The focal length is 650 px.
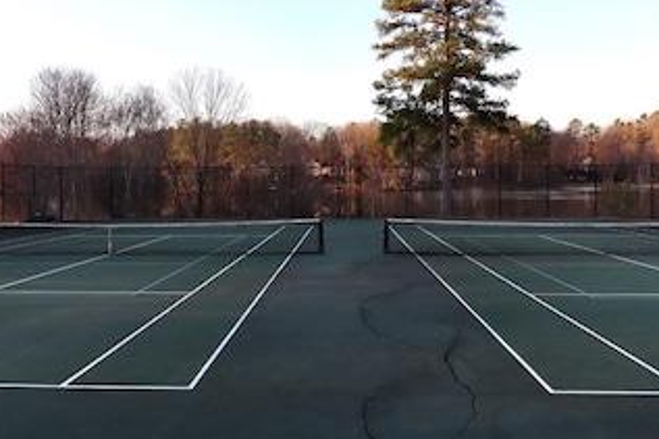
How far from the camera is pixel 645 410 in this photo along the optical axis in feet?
18.0

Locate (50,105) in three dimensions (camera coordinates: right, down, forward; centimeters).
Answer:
(-2076, -852, 4696)

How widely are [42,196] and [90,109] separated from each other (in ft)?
40.2

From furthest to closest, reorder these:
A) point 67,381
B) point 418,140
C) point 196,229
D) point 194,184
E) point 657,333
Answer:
point 194,184, point 418,140, point 196,229, point 657,333, point 67,381

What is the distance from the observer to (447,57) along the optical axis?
102 ft

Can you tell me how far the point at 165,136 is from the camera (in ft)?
160

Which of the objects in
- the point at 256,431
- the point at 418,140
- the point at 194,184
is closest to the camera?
the point at 256,431

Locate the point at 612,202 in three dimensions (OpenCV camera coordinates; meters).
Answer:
(20.12, -1.25, 47.29)

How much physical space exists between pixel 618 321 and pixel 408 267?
5961mm

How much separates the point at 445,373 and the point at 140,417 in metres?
2.95

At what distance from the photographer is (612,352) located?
7.37m

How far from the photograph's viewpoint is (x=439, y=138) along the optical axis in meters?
33.3

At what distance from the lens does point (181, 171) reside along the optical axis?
39442 mm

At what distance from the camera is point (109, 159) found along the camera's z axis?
4799 cm

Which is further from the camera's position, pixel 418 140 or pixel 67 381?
pixel 418 140

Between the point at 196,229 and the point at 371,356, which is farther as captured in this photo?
the point at 196,229

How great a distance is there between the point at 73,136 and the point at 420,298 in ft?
139

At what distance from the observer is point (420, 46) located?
32.1 m

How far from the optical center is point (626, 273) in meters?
13.9

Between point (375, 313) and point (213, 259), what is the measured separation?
26.2 feet

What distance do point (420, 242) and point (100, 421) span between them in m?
16.6

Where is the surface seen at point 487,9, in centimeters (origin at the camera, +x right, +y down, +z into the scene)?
(771, -1033, 3175)

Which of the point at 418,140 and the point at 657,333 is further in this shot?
the point at 418,140
